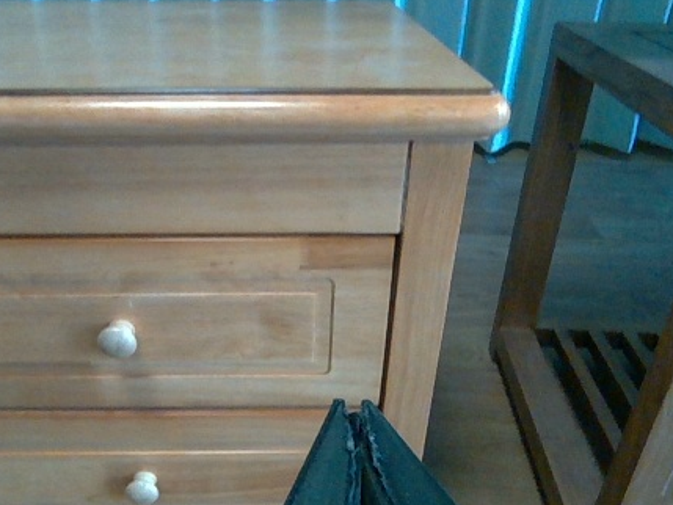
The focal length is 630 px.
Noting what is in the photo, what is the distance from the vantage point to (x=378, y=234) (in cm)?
40.5

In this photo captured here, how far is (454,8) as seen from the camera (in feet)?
5.067

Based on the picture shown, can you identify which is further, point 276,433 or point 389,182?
point 276,433

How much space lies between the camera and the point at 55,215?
1.221 ft

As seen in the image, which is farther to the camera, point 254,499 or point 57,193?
point 254,499

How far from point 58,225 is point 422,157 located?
0.226 metres

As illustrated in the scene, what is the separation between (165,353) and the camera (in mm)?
434

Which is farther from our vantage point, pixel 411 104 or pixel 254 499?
pixel 254 499

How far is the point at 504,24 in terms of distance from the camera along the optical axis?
1.579 m

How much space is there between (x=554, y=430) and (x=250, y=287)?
491 millimetres

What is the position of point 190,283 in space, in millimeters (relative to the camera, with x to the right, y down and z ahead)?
(-97, 20, 407)

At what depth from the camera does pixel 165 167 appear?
36.2 centimetres

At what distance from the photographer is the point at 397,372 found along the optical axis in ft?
1.502

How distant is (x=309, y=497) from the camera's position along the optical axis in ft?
0.243

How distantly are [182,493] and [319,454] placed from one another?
0.476m

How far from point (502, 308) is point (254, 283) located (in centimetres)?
57.7

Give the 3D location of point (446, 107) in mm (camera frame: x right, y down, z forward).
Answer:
(60, -80, 354)

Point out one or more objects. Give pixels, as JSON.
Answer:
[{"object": "cabinet", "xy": [130, 55]}]
